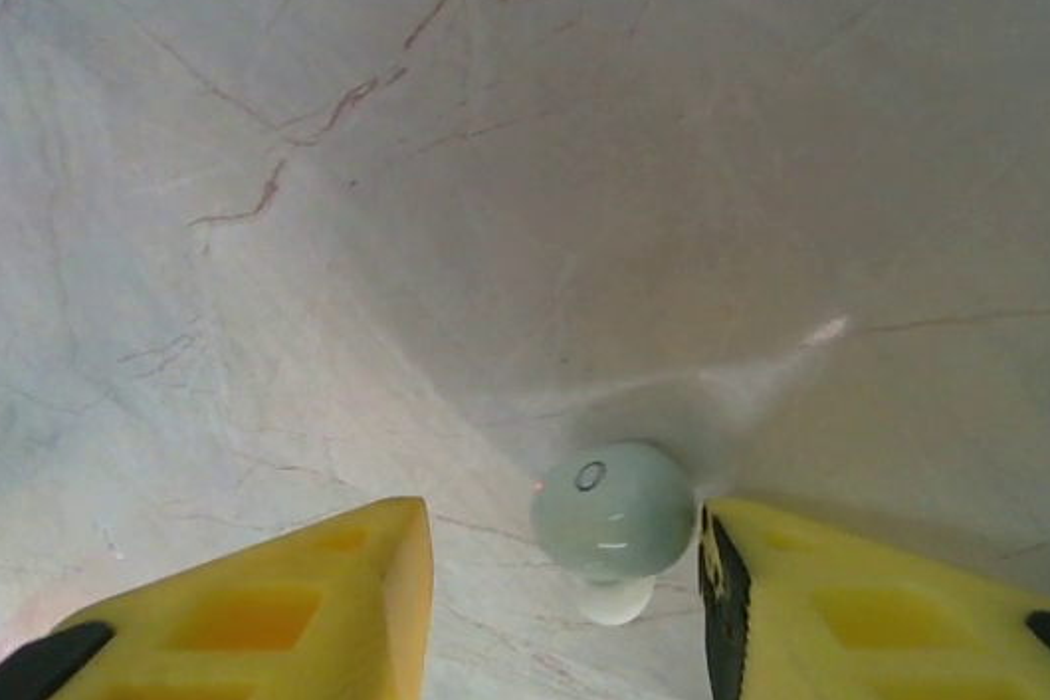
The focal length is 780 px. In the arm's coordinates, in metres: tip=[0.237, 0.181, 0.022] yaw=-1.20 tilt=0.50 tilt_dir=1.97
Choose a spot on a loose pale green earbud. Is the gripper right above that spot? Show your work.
Loose pale green earbud: at (611, 504)
Spot straight below the gripper: (569, 530)
Gap right in the picture ≈ 0.005 m
Gap up in the picture ≈ 0.005 m
Picture right, in the arm's axes = (cos(yaw), sin(yaw)) = (cos(-1.20), sin(-1.20)) = (0.362, -0.932)
Picture up, in the arm's axes = (-sin(yaw), cos(yaw)) = (0.932, 0.362)
Move = gap right * picture right + gap up * picture up = 0.005 * (0.362, -0.932) + 0.005 * (0.932, 0.362) = (0.006, -0.003) m
New position = tip + move = (0.237, 0.181) + (0.006, -0.003) = (0.243, 0.178) m
Distance to move = sqrt(0.006^2 + (-0.003)^2) = 0.007 m
Lined up (within 0.02 m)? 0.007 < 0.02, so yes
